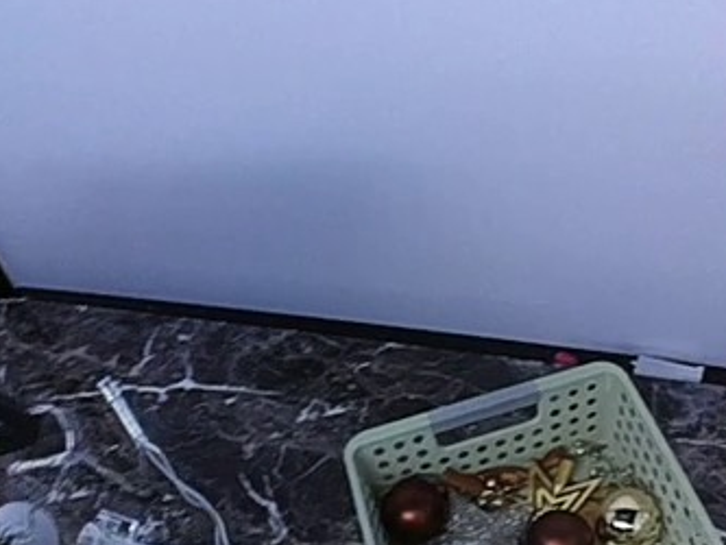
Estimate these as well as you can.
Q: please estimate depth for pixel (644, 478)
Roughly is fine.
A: 49 cm
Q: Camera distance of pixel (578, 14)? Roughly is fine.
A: 47 cm
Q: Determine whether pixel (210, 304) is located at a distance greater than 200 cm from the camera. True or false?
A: False
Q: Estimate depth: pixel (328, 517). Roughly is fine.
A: 56 cm
